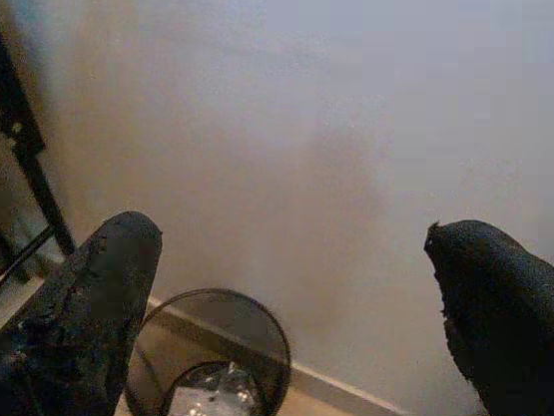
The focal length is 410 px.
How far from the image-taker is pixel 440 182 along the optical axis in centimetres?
43.5

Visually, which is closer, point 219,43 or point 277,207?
point 219,43

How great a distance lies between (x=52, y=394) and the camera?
5.7cm

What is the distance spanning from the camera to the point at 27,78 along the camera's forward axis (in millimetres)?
541

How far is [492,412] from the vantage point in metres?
0.08

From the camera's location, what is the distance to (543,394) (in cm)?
6.5

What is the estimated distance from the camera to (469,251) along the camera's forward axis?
3.31 inches

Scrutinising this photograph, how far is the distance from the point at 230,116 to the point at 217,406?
22.25 inches

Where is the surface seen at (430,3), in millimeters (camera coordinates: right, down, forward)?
(125, -167, 332)

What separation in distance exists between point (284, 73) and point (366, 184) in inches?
6.11

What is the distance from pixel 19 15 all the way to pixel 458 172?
54.1 cm

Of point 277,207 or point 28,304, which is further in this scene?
point 277,207

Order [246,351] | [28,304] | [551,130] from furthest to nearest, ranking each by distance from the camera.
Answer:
[246,351] > [551,130] > [28,304]

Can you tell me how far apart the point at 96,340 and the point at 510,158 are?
0.42m

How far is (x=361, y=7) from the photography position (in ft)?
1.16

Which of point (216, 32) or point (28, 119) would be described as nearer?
point (216, 32)

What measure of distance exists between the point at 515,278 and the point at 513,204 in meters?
0.40

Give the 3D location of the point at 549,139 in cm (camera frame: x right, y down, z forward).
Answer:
(24.3, -6.1, 36.8)

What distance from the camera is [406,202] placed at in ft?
1.52

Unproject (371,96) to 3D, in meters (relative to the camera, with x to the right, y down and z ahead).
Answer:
(0.093, -0.110, 0.403)

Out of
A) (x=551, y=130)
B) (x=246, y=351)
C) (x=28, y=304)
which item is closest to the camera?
(x=28, y=304)

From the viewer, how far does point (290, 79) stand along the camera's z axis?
0.42m
